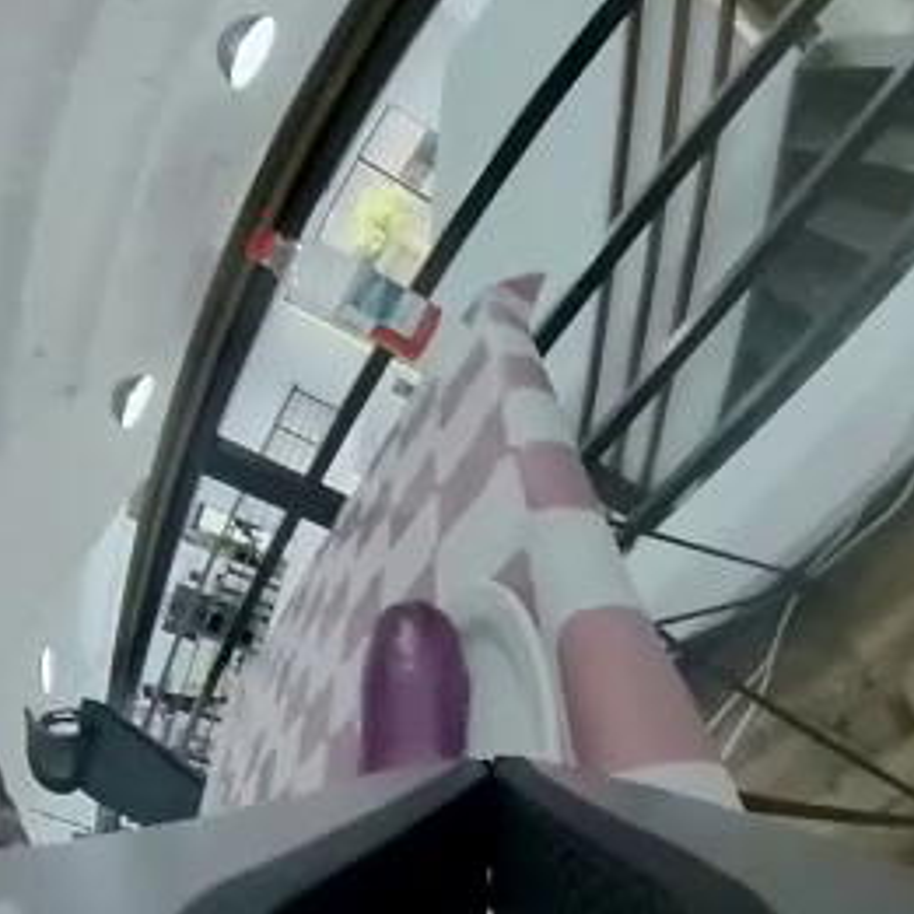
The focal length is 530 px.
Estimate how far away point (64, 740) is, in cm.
108.4
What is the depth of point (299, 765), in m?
0.473
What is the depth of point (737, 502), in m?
1.043
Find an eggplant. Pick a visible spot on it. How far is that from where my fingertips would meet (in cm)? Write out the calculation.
Where the fingertips would meet: at (466, 764), depth ≈ 10.7 cm
Eggplant: at (411, 677), depth ≈ 22.4 cm
Forward = object depth − fingertip depth = 22.4 − 10.7 = 11.7 cm
Right of the fingertips ≈ -3.1 cm
Down from the fingertips ≈ 1.8 cm
Straight-line distance = √(forward² + right² + down²) = √(11.7² + (-3.1)² + 1.8²) = 12.2 cm
